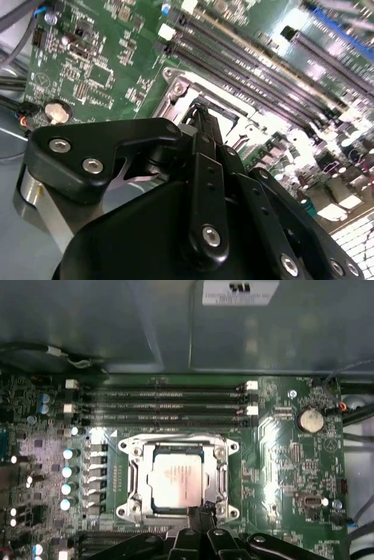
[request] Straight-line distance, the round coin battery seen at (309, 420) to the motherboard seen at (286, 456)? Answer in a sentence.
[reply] The round coin battery seen at (309, 420) and the motherboard seen at (286, 456) are 37 millimetres apart.
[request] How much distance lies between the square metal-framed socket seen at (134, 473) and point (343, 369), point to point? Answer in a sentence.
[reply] The segment joining the square metal-framed socket seen at (134, 473) and point (343, 369) has a length of 184 millimetres.
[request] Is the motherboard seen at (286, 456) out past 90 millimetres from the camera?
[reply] yep
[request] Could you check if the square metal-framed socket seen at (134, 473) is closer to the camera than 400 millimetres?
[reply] yep
